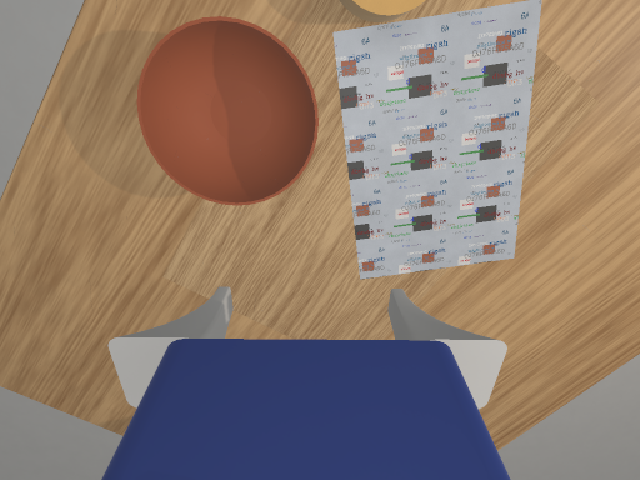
1. For this image, determine the depth of the bowl located at <228, 110>.
15.0 inches
2. For this image, determine the depth of the surface at <88, 285>.
18.7 inches
3. For this image, determine the depth of the surface at <500, 131>.
15.9 inches
